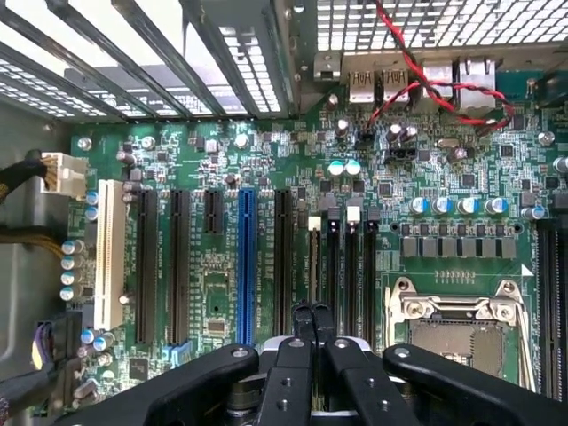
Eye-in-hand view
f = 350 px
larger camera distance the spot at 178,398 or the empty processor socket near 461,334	the empty processor socket near 461,334
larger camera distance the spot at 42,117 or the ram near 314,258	the spot at 42,117
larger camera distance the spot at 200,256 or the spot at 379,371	the spot at 200,256
